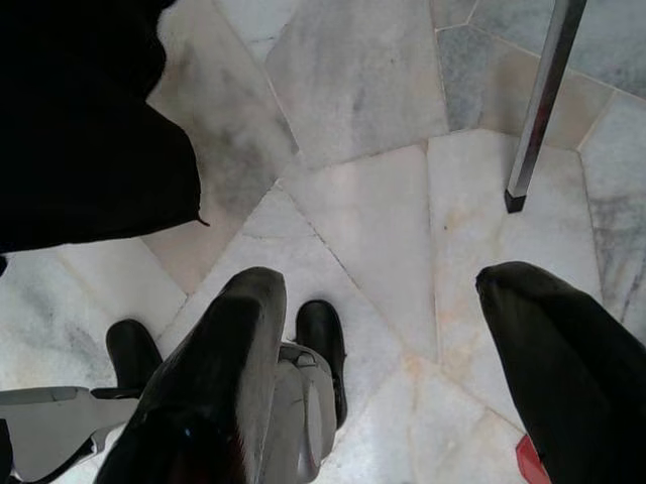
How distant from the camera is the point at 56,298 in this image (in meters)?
0.70

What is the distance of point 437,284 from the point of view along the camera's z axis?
66.8 cm

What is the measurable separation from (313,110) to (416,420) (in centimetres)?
54.7

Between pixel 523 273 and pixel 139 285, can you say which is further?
pixel 139 285

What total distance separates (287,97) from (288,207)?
19.0 cm

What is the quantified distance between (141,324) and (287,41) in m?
0.55

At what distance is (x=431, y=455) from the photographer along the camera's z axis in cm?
65.6

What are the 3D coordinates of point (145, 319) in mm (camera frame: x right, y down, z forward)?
(-304, 143, 695)

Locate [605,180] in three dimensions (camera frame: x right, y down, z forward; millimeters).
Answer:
(469, -92, 663)

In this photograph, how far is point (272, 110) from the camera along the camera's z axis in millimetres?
696

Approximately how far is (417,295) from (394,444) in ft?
0.81

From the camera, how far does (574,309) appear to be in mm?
71

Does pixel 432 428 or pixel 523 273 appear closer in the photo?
pixel 523 273

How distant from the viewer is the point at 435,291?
0.67m

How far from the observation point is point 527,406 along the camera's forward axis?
8.0cm

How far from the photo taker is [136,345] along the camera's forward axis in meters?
0.67

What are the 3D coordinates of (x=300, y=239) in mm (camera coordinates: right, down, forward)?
(-37, 5, 684)

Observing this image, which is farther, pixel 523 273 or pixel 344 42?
pixel 344 42

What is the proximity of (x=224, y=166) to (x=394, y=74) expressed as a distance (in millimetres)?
330

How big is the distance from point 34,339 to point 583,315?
0.86 meters

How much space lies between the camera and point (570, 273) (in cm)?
66.2
